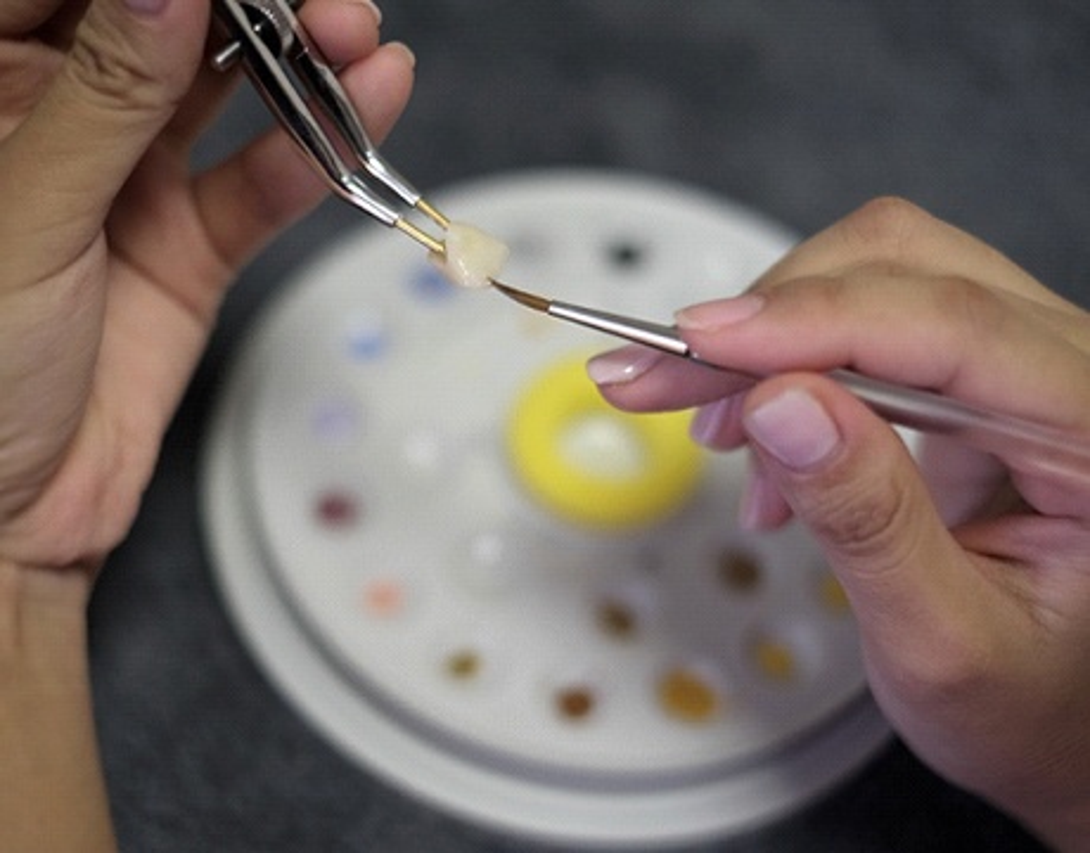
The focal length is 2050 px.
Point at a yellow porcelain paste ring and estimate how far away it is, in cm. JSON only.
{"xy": [598, 453], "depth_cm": 45.3}
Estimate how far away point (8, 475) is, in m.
0.36
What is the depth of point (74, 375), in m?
0.36
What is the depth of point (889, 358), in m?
0.34
